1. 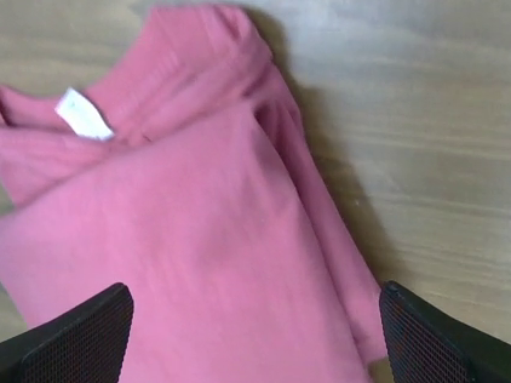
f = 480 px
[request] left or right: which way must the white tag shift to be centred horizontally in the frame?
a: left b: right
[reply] b
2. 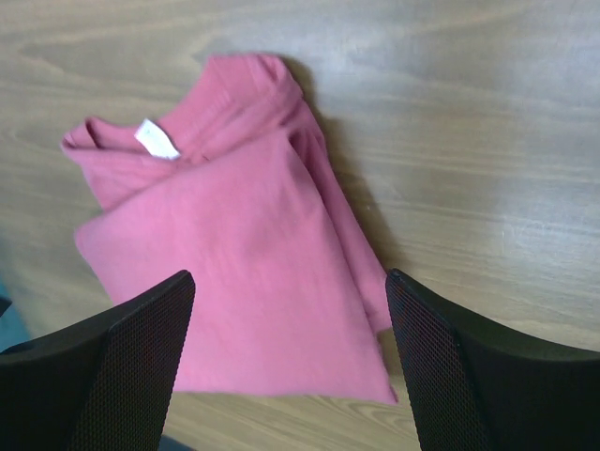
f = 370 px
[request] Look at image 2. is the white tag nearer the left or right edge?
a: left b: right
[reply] a
